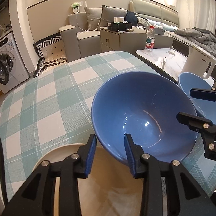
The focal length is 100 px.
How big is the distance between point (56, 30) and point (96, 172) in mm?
2045

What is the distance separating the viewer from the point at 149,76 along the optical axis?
0.179 meters

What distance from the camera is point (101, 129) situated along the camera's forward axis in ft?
0.427

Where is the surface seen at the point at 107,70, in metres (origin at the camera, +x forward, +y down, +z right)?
(0.346, -0.131, -0.002)

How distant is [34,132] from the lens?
0.209 metres

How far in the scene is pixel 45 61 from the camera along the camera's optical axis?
146.0cm

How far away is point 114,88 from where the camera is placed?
0.174 meters

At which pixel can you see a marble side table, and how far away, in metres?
(172,61), 0.601 metres

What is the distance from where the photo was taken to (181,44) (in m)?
0.957

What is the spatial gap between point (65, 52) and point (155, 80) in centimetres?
124.1

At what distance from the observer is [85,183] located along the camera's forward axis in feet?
0.463

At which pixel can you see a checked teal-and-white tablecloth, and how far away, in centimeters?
[48, 103], 26.7 centimeters

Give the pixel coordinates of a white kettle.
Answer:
(197, 63)

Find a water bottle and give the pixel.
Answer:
(150, 41)

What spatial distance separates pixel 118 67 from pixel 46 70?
1357 mm

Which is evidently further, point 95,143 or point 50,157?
point 50,157

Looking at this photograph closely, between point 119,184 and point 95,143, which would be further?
point 119,184

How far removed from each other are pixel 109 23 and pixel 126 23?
0.133 m

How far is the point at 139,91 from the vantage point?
194 millimetres

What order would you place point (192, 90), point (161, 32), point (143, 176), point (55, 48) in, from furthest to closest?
point (55, 48) → point (161, 32) → point (192, 90) → point (143, 176)

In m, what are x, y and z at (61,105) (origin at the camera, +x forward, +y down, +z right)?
(0.259, -0.006, -0.128)
